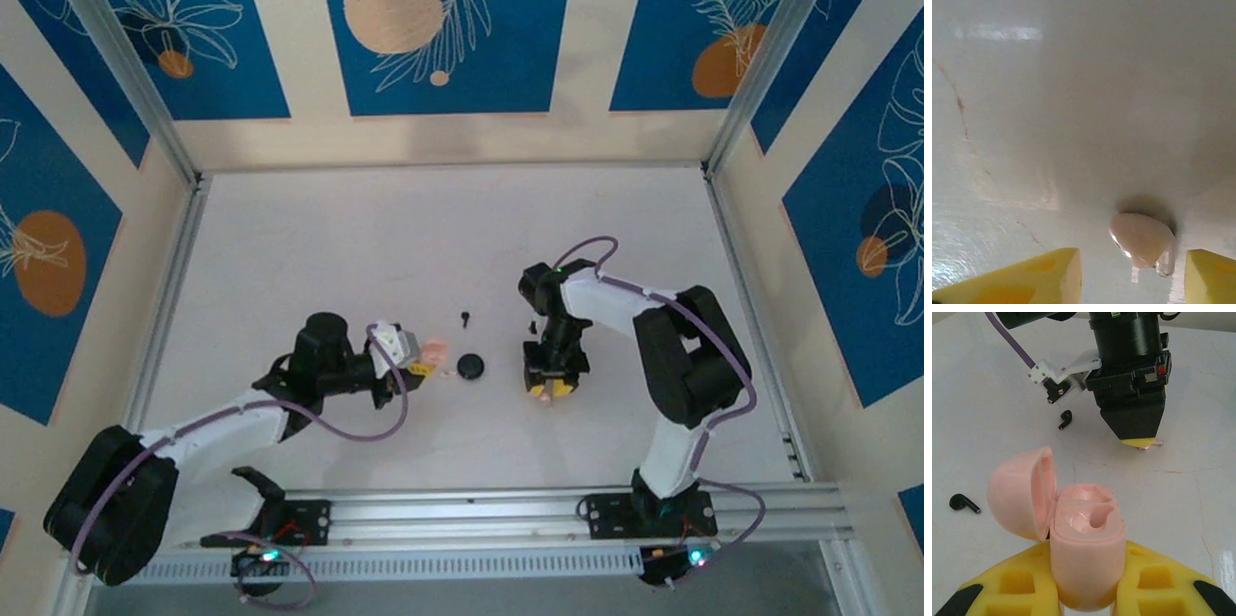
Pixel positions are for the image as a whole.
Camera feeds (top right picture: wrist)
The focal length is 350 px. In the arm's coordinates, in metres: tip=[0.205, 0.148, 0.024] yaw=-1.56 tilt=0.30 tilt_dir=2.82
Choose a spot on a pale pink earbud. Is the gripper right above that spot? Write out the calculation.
Pale pink earbud: pixel (1143, 239)
Spot straight below the gripper: (1134, 255)
Error right in the image ≈ 0.002 m
Error up in the image ≈ 0.004 m
Image right, in the arm's axes = (cos(yaw), sin(yaw)) = (cos(-1.56), sin(-1.56)) = (0.011, -1.000)
Image up, in the arm's axes = (-sin(yaw), cos(yaw)) = (1.000, 0.011)
Move = error right × image right + error up × image up = 0.002 × (0.011, -1.000) + 0.004 × (1.000, 0.011) = (0.004, -0.002) m
New position = tip + move = (0.205, 0.148) + (0.004, -0.002) = (0.209, 0.146) m
Length of the move = √(0.004² + (-0.002)²) = 0.004 m
Lined up (within 0.02 m)? 0.004 < 0.02, so yes
